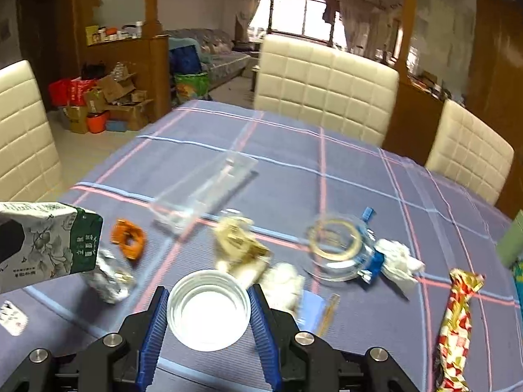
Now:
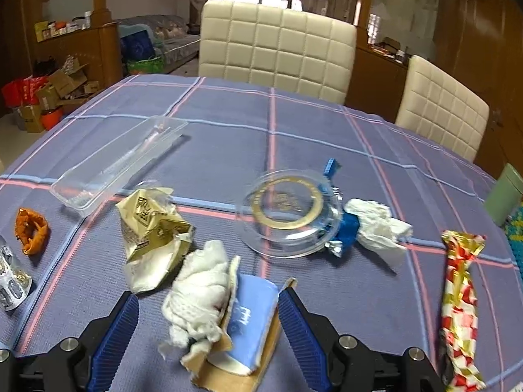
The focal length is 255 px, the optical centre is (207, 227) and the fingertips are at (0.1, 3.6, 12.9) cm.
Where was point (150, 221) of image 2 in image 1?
[242, 245]
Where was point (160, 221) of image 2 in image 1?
[251, 246]
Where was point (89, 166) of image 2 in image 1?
[178, 190]
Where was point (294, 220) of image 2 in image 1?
[338, 253]
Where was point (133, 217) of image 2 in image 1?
[226, 240]
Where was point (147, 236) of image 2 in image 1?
[241, 257]
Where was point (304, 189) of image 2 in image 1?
[346, 230]
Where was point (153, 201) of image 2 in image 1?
[240, 229]
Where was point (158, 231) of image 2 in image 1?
[248, 253]
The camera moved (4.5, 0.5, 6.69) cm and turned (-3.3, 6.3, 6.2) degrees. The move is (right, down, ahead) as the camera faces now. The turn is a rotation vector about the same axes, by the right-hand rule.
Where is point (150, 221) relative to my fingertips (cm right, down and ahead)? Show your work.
In image 1: (242, 245)
Lens distortion: small
Without the rotation = (242, 245) rotated by (3.3, -6.3, -6.2) degrees = (215, 228)
Shift in x = 215 − 150 = 65 px
Pixels from centre = 215 − 207 = 8 px
Depth = (focal length × move right − pixels from centre × move ahead) ÷ shift = (255 × 4.5 − 8 × 6.69) ÷ 65 = (1147.5 − 53.52) ÷ 65 = 1093.98 ÷ 65 = 16.8 cm
Right of the camera = (x − centre x) × depth ÷ focal length = (150 − 207) × 16.8 ÷ 255 = -3.8 cm
Down from the camera = (y − centre y) × depth ÷ focal length = (221 − 227) × 16.8 ÷ 255 = -0.4 cm
Offset = (right, down, depth) − fingertips = (-3.8, -0.4, 16.8) − (0.1, 3.6, 12.9) = (-3.9, -4.0, 3.9) cm
Between the fingers? no
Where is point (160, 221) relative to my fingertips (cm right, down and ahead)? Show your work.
In image 1: (251, 246)
Lens distortion: small
Without the rotation = (251, 246) rotated by (3.3, -6.3, -6.2) degrees = (224, 228)
Shift in x = 224 − 160 = 64 px
Pixels from centre = 224 − 207 = 17 px
Depth = (focal length × move right − pixels from centre × move ahead) ÷ shift = (255 × 4.5 − 17 × 6.69) ÷ 64 = (1147.5 − 113.73) ÷ 64 = 1033.77 ÷ 64 = 16.2 cm
Right of the camera = (x − centre x) × depth ÷ focal length = (160 − 207) × 16.2 ÷ 255 = -3.0 cm
Down from the camera = (y − centre y) × depth ÷ focal length = (221 − 227) × 16.2 ÷ 255 = -0.4 cm
Offset = (right, down, depth) − fingertips = (-3.0, -0.4, 16.2) − (0.1, 3.6, 12.9) = (-3.1, -4.0, 3.3) cm
Between the fingers? no
